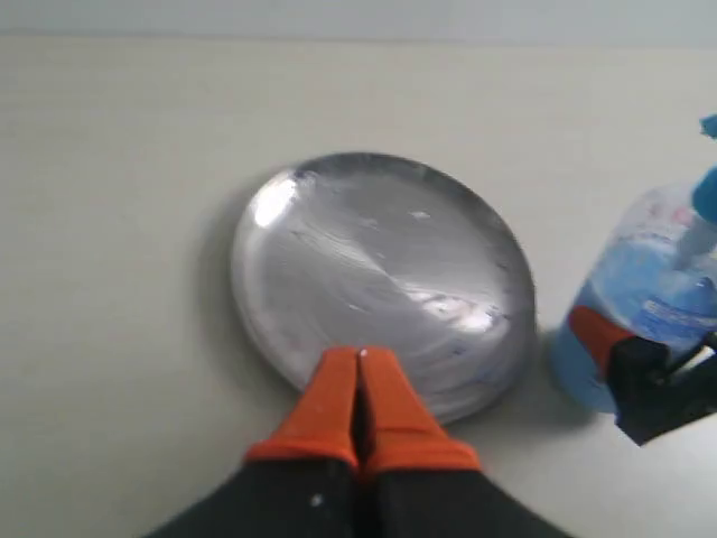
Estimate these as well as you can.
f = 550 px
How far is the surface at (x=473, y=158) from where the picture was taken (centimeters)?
58.2
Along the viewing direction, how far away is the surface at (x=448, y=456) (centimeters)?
7.7
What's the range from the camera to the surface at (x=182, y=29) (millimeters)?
558
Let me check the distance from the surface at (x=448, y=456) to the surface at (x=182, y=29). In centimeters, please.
57.1
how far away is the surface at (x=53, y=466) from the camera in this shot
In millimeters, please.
323
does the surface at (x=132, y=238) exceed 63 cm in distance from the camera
nope
